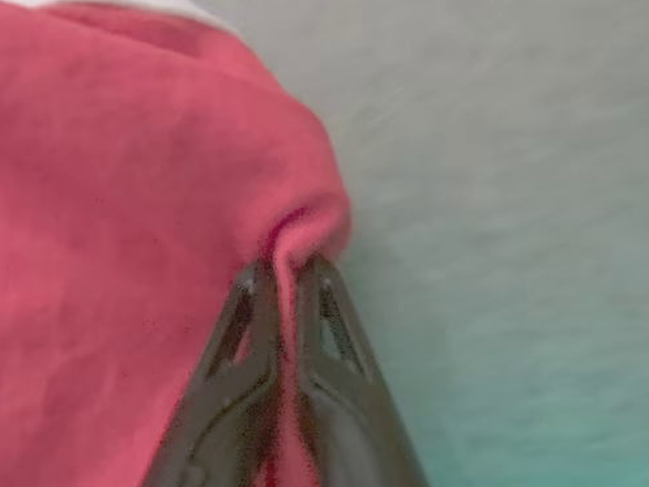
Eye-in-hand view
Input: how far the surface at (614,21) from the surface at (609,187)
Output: about 1.8 in
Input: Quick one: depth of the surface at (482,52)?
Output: about 5.7 in
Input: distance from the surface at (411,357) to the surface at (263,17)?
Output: about 4.1 in
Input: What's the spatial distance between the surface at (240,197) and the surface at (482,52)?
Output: about 2.7 in
